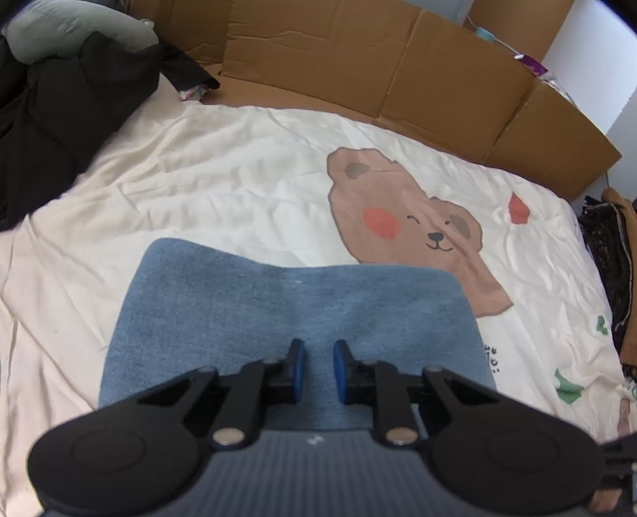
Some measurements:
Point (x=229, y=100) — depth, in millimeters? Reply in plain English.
Seen from the camera, point (x=229, y=100) lies at a depth of 381 millimeters.

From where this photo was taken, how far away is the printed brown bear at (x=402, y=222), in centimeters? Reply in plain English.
Looking through the camera, the printed brown bear at (x=402, y=222) is about 26.7 centimeters away.

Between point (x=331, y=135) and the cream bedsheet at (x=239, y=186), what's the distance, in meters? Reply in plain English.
A string stretched from point (x=331, y=135) to the cream bedsheet at (x=239, y=186) would measure 0.138 meters.

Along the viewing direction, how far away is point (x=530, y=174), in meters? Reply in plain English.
Along the camera's viewing axis, point (x=530, y=174) is 0.397 meters out.

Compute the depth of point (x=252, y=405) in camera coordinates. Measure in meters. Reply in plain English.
Point (x=252, y=405) has a depth from the camera of 0.071 meters.

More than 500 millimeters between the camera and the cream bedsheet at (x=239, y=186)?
No.

